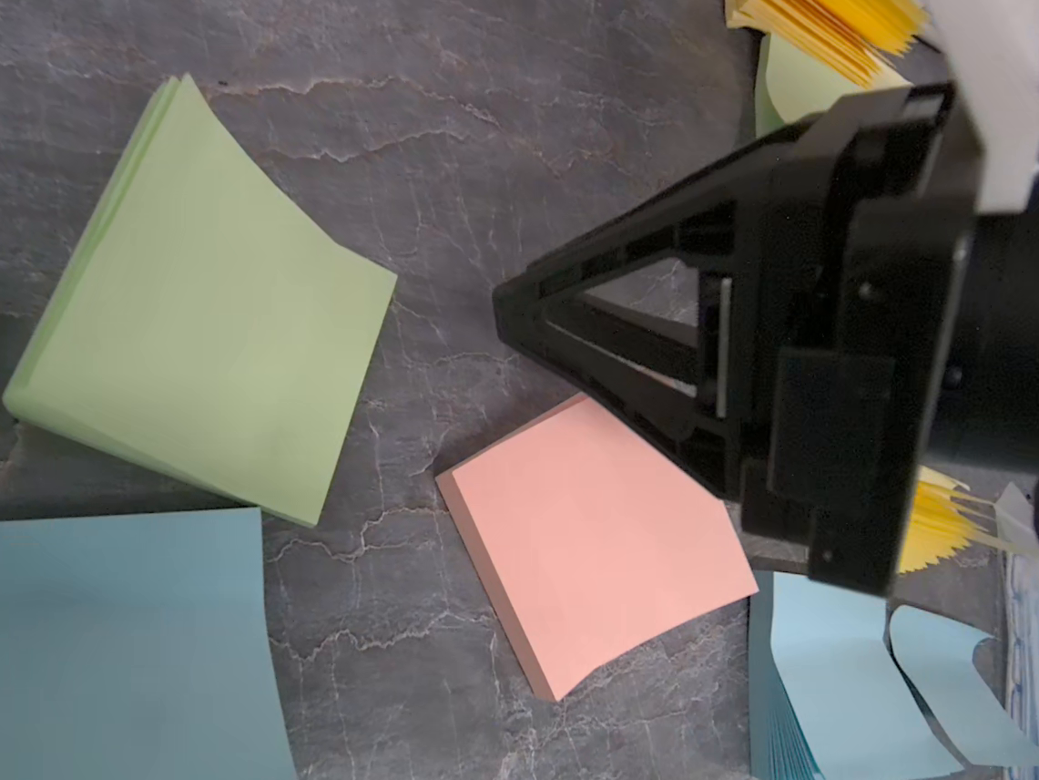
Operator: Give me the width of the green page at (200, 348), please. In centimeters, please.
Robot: 7.4
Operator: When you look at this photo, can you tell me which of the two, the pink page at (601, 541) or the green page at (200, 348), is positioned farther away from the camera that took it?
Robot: pink page
